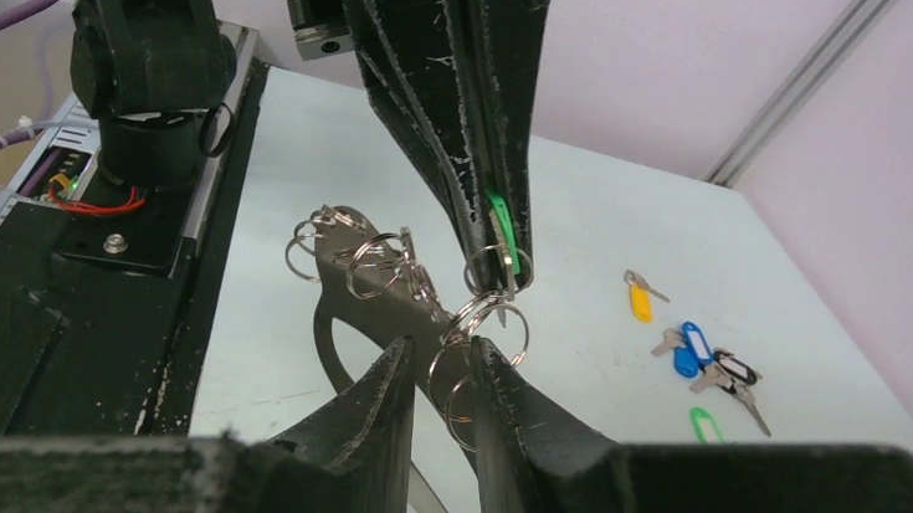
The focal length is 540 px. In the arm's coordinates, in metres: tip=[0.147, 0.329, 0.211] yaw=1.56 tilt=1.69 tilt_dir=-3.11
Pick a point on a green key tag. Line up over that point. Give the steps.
Green key tag: pixel (704, 426)
Where the gripper would land: (431, 367)
Error right in the picture ≈ 0.299 m
Error up in the picture ≈ 0.148 m (as if seen from straight overhead; perspective puts the point's pixel below the landing spot)
Picture right, in the arm's axes = (cos(yaw), sin(yaw)) = (cos(1.56), sin(1.56)) = (0.011, 1.000)
Picture up, in the arm's axes = (-sin(yaw), cos(yaw)) = (-1.000, 0.011)
Move = error right × picture right + error up × picture up = 0.299 × (0.011, 1.000) + 0.148 × (-1.000, 0.011) = (-0.145, 0.301) m
Goal = tip + move = (0.147, 0.329) + (-0.145, 0.301) = (0.002, 0.630) m
Distance to move = √((-0.145)² + 0.301²) = 0.334 m
Lined up before moving (within 0.02 m)? 0.334 ≥ 0.02, so no
